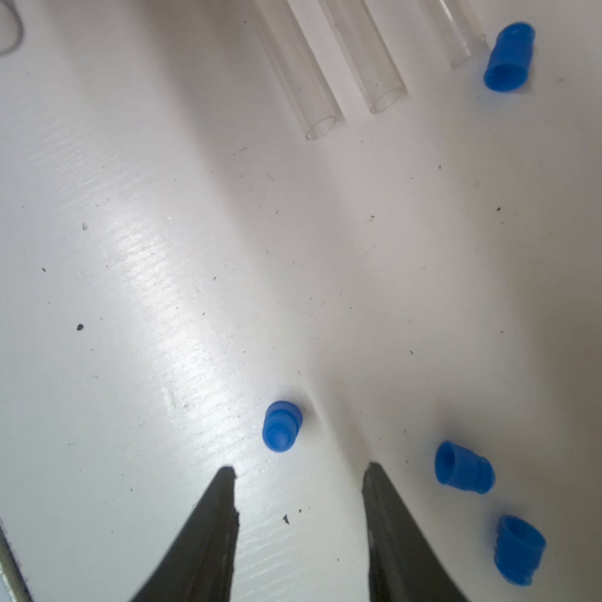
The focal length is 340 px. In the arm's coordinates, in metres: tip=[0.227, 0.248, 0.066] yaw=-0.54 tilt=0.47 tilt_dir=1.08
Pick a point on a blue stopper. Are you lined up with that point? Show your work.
Blue stopper: pixel (506, 73)
Where the gripper would land: (296, 427)
Gap right in the image: about 0.086 m
Gap up in the image: about 0.138 m
Image right, in the arm's axes = (cos(yaw), sin(yaw)) = (cos(-0.54), sin(-0.54)) = (0.858, -0.514)
Image up, in the arm's axes = (-sin(yaw), cos(yaw)) = (0.514, 0.858)
Move = gap right * image right + gap up * image up = 0.086 * (0.858, -0.514) + 0.138 * (0.514, 0.858) = (0.145, 0.074) m
Target = tip + move = (0.227, 0.248) + (0.145, 0.074) = (0.372, 0.322) m
Distance to move = sqrt(0.145^2 + 0.074^2) = 0.163 m
Lined up (within 0.02 m)? 0.163 >= 0.02, so no
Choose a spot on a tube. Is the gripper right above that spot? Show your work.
Tube: pixel (312, 101)
Where the gripper would land: (296, 427)
Gap right in the image: about 0.005 m
Gap up in the image: about 0.134 m
Image right, in the arm's axes = (cos(yaw), sin(yaw)) = (cos(-0.54), sin(-0.54)) = (0.858, -0.514)
Image up, in the arm's axes = (-sin(yaw), cos(yaw)) = (0.514, 0.858)
Move = gap right * image right + gap up * image up = 0.005 * (0.858, -0.514) + 0.134 * (0.514, 0.858) = (0.073, 0.112) m
Target = tip + move = (0.227, 0.248) + (0.073, 0.112) = (0.300, 0.360) m
Distance to move = sqrt(0.073^2 + 0.112^2) = 0.134 m
Lined up (within 0.02 m)? 0.134 >= 0.02, so no
